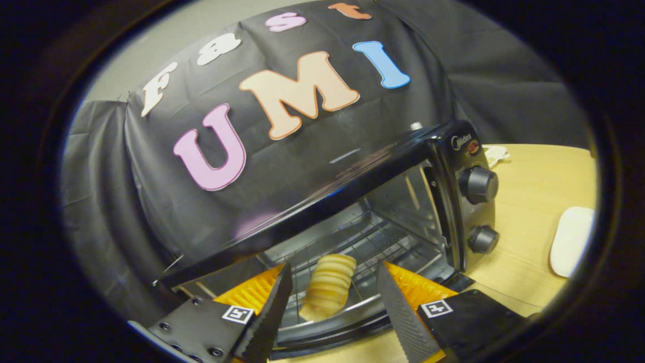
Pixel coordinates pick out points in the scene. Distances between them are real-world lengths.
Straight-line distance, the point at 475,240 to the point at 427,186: four inches.
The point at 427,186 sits six inches from the camera.
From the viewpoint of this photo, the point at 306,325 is five inches away.
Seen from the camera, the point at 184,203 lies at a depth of twenty-two inches.
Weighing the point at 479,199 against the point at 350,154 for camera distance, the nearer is the point at 479,199.
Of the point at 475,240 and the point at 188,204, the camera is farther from the point at 188,204.
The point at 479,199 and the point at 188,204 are thirty-two inches apart.
